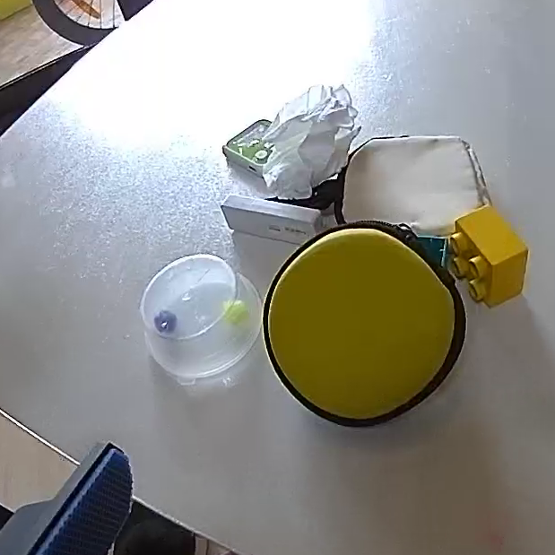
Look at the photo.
Before I do anything, I need to know how wide the round yellow zip case at (363,319) is. [cm] Approx. 7.5 centimetres.
Depth to the white tissue at (313,134), please. [cm] Approx. 27.1 centimetres.
Find the depth of the round yellow zip case at (363,319). [cm] Approx. 20.7 centimetres.
